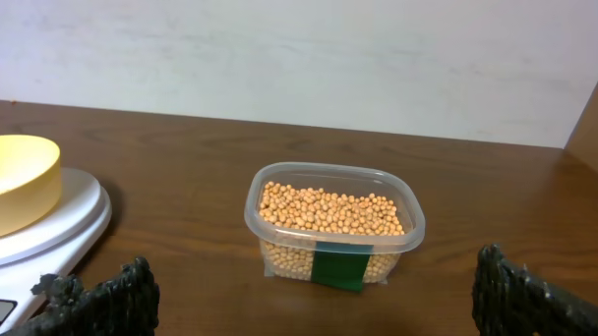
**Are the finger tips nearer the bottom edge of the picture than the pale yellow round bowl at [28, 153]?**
Yes.

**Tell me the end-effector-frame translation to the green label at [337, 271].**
Right: 2.6 centimetres, down: 12.3 centimetres, forward: 14.9 centimetres.

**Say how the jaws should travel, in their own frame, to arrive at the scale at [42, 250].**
Left: 22.2 centimetres, down: 9.5 centimetres, forward: 14.0 centimetres.

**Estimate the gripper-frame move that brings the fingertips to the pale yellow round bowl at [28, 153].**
Left: 27.7 centimetres, down: 3.9 centimetres, forward: 21.8 centimetres.

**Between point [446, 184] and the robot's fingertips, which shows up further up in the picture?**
Point [446, 184].

